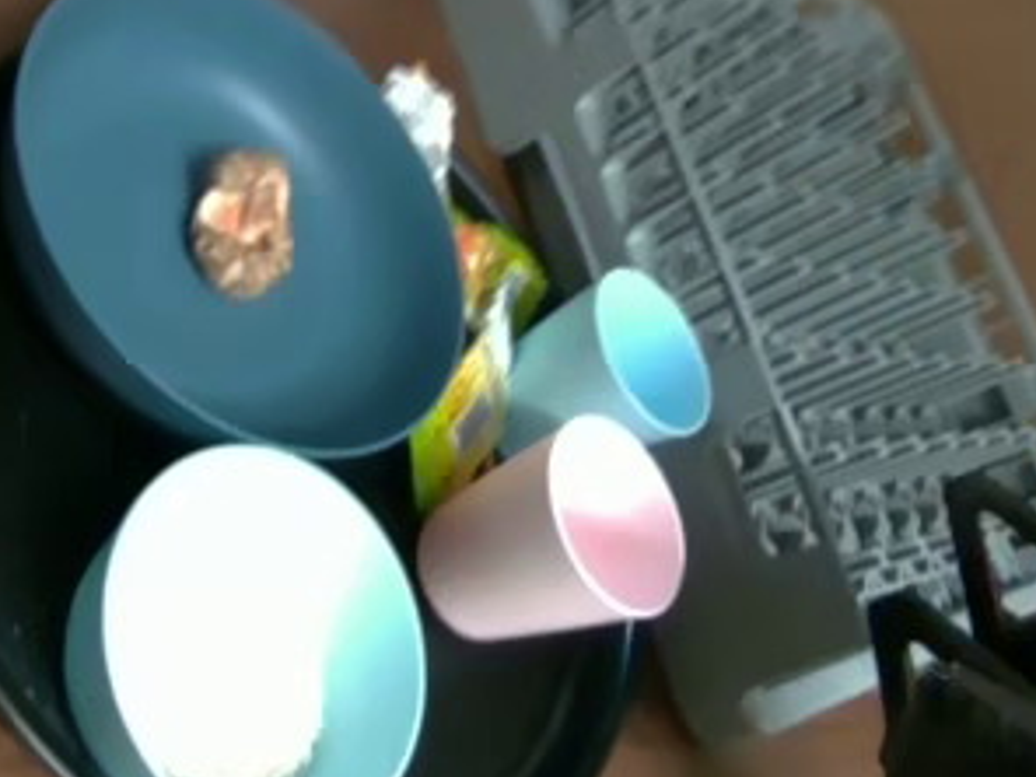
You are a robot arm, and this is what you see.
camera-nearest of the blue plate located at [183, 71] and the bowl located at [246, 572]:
the bowl
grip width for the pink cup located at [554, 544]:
6 cm
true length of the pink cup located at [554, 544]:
10 cm
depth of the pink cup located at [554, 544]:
39 cm
